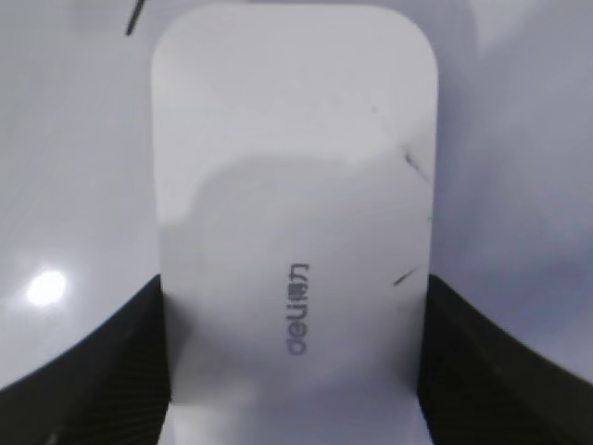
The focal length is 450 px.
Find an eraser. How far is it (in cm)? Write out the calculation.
Location: (296, 185)
Opposite edges: (157, 224), (431, 224)
Size in pixels = 431 - 157 = 274 px
Real size: about 5.9 cm
Depth = focal length * real size / size in pixels = 450 * 5.9 / 274 = 9.7 cm
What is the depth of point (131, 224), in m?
0.144
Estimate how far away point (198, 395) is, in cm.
10.7
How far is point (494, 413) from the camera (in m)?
0.075
